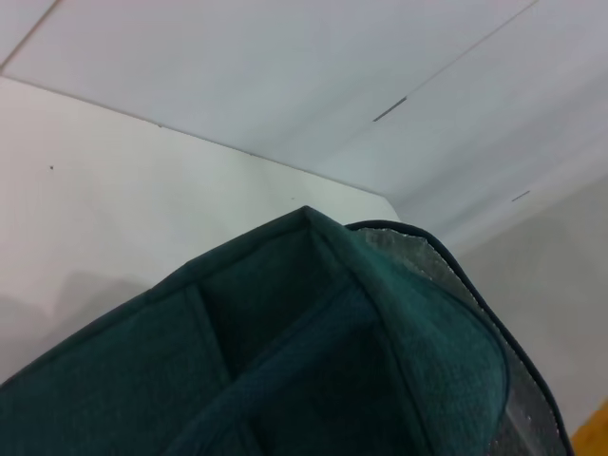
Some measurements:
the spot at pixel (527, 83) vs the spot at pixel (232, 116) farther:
the spot at pixel (527, 83)
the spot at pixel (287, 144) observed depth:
61.7 cm
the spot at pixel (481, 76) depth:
65.4 cm
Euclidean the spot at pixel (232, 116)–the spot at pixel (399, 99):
20.0 cm
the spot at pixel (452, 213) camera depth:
114.5 cm
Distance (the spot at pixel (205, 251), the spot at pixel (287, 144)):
20.3 cm
